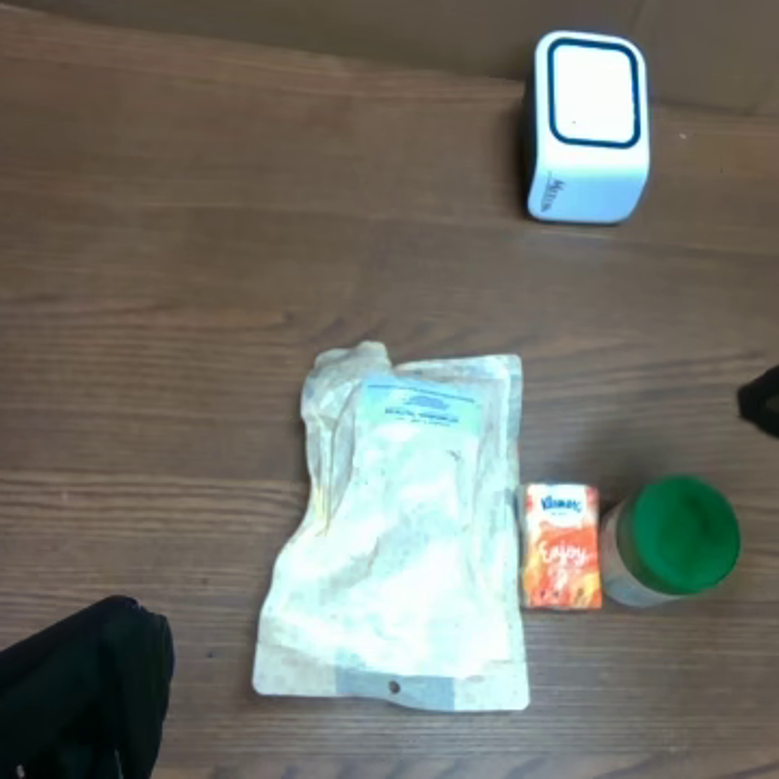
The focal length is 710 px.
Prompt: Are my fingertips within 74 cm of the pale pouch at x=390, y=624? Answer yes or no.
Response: yes

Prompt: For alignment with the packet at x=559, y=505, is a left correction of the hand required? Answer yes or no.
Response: no

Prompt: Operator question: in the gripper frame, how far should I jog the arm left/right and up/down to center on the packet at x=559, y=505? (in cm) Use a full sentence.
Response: Move the gripper 4.2 cm to the right and 18.6 cm down.

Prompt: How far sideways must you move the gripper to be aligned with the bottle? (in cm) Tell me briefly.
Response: Something like 10.0 cm to the right.

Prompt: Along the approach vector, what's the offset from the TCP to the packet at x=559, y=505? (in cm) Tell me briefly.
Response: Around 29.5 cm to go.

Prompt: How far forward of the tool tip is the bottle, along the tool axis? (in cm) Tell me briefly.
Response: 24.8 cm forward.

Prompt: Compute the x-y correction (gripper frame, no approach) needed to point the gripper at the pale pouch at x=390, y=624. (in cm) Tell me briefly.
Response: Move 5.8 cm to the left and 22.5 cm down.

